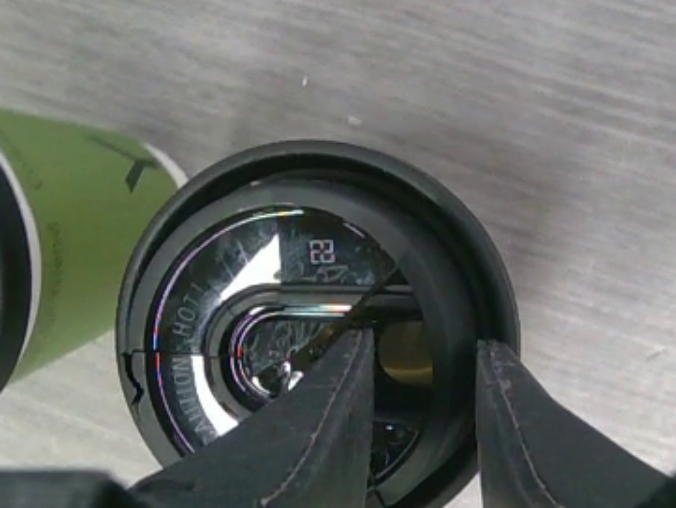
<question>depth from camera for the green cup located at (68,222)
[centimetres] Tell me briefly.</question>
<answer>I'd say 19.1 cm.</answer>
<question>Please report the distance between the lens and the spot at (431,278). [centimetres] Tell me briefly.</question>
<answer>Looks like 14.3 cm.</answer>
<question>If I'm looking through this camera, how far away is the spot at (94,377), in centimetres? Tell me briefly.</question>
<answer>Estimated at 29.4 cm.</answer>
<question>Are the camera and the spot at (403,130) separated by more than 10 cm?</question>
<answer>Yes.</answer>
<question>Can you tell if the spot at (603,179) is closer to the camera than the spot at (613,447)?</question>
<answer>No.</answer>
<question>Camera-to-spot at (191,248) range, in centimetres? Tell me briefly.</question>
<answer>The camera is 15.9 cm from the spot at (191,248).</answer>
